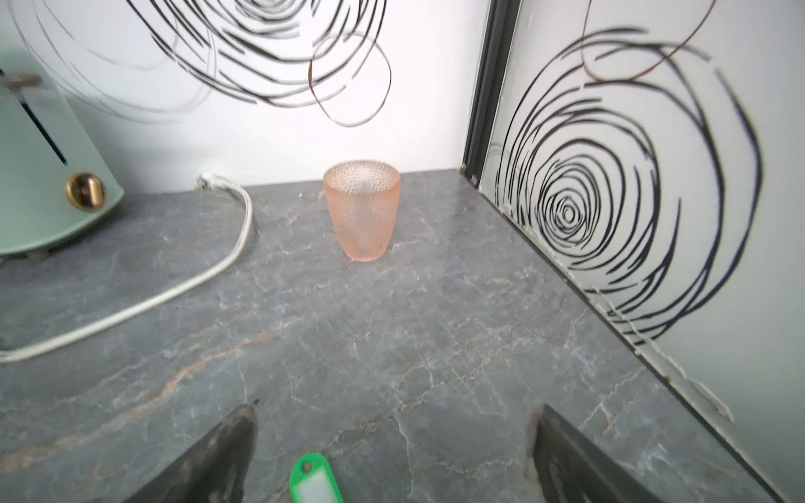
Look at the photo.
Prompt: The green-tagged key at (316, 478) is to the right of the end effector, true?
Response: no

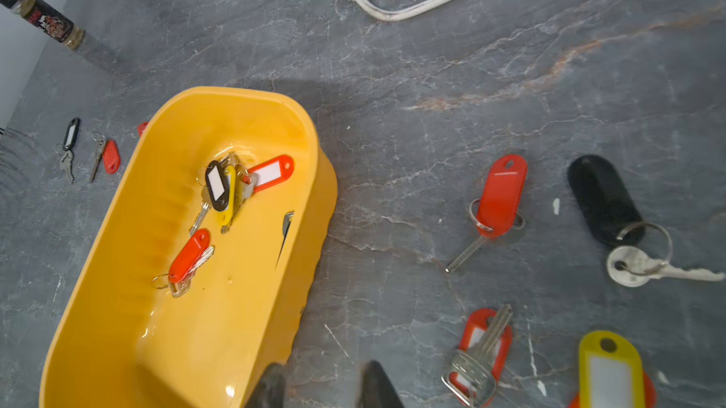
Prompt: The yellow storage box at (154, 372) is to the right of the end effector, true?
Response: no

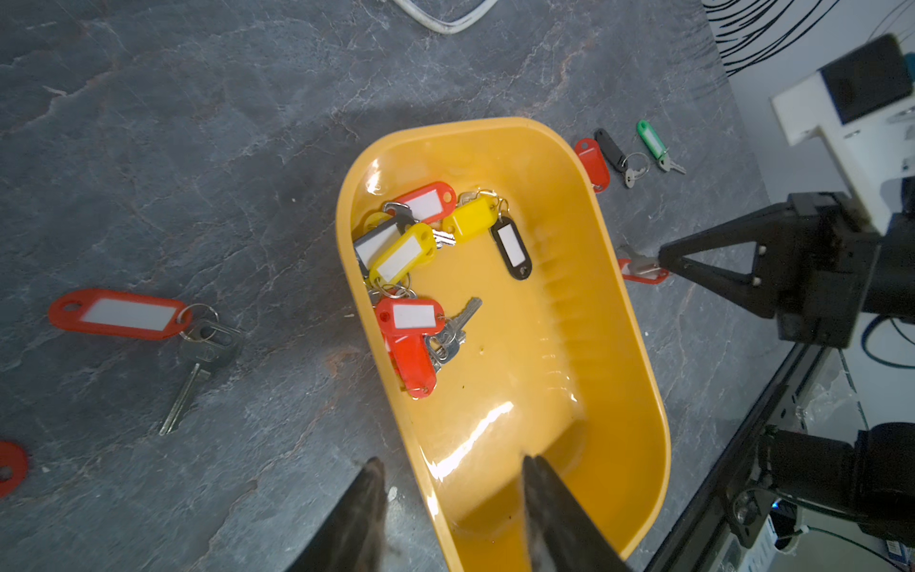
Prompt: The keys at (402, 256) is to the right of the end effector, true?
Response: no

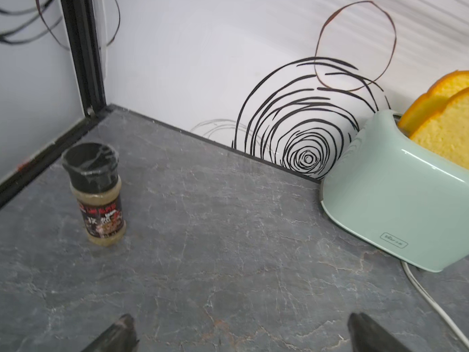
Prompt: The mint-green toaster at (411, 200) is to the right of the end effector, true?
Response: yes

